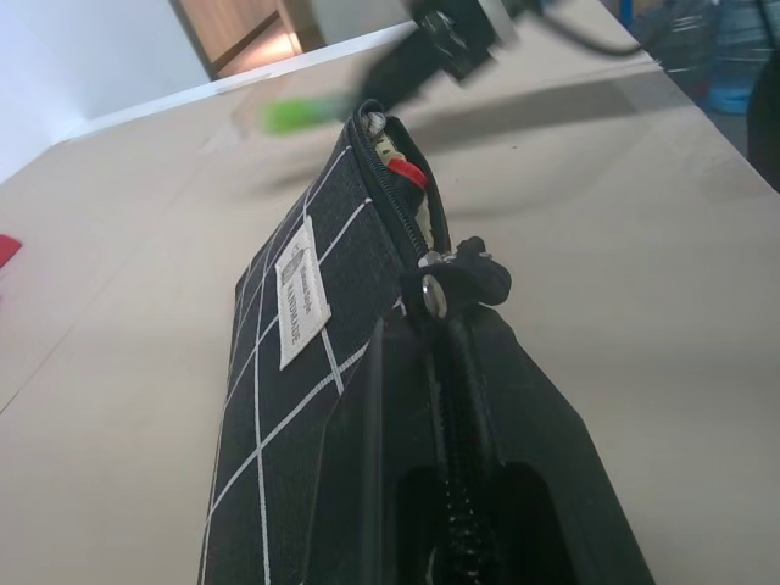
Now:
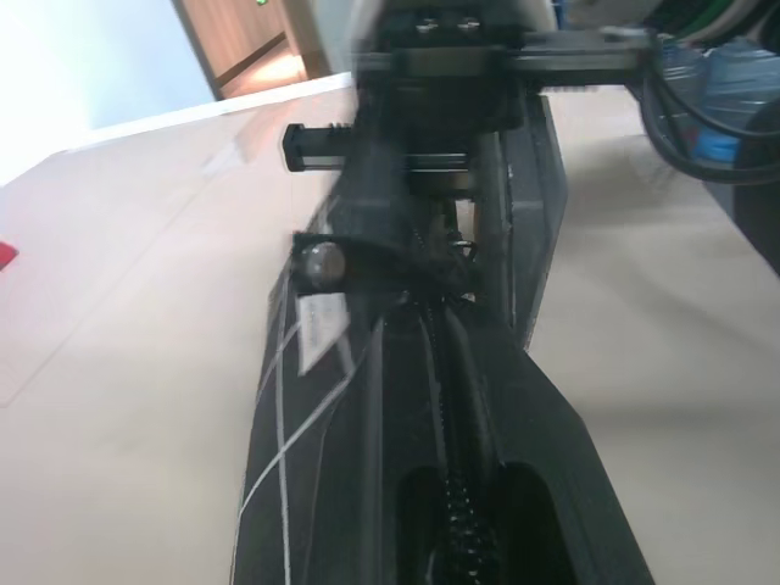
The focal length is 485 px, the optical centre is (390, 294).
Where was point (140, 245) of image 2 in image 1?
[141, 229]
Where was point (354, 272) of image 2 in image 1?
moved
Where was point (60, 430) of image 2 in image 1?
[69, 416]
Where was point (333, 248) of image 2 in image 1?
moved
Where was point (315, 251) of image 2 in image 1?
moved
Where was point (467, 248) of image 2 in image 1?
moved
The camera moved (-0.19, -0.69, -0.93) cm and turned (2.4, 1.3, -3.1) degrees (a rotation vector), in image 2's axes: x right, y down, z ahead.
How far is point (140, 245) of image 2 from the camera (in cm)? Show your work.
In image 1: (141, 229)
Lens distortion: small
Corrected for the turn = (141, 229) rotated by (-2.4, -1.3, 3.1) degrees = (132, 235)
Parallax in y = 235 - 245 = -10 px
Pixels from centre = 235 - 294 = -59 px
Depth = (focal length * move down - pixels from centre * move ahead) / parallax = (485 * (-0.69) - (-59) * (-0.93)) / (-10) = (-334.65 - 54.87) / (-10) = -389.52 / (-10) = 39.0 cm
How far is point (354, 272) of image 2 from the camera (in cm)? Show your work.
In image 1: it moved, so can't triangulate
Estimated depth ≈ 9.0 cm
